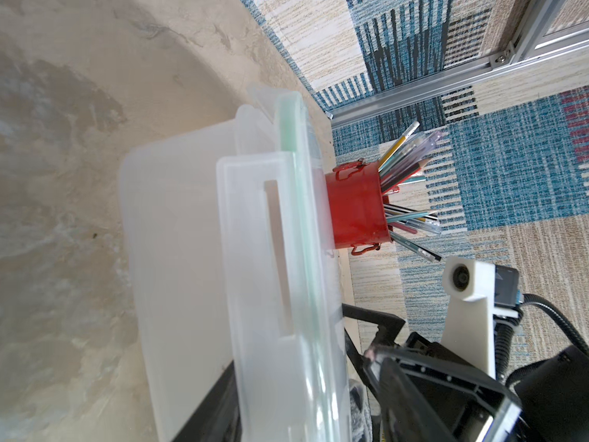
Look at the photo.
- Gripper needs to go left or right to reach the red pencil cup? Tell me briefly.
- Hmm, right.
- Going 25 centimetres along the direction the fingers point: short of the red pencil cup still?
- No
